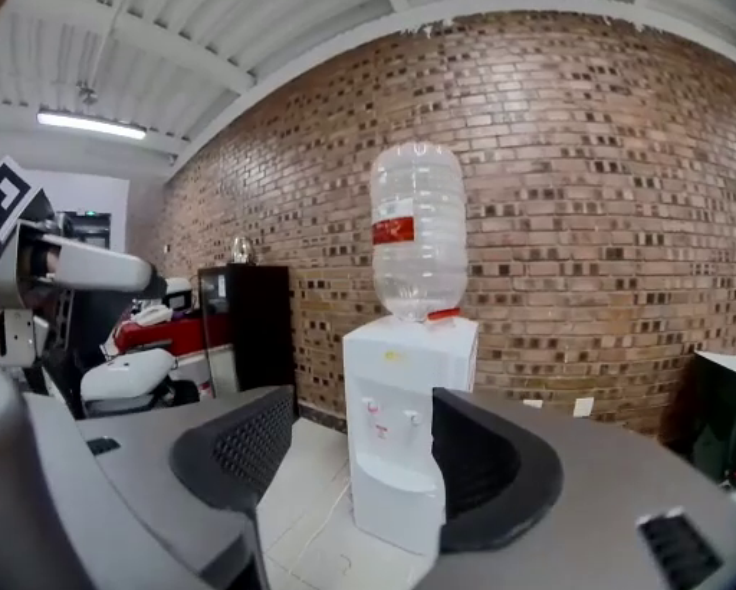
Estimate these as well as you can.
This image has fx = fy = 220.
What's the distance from my viewpoint to the spot at (191, 373)? I need it in metres.
1.087
Is the spot at (401, 258) or is the spot at (311, 389) the farther one from the camera?
spot at (311, 389)
Does the spot at (335, 438) sit beyond the 2 m mark from the camera? (Y/N)
N
Could you work out the distance between the spot at (311, 389) and the spot at (191, 373)? I need it in metres.
0.768
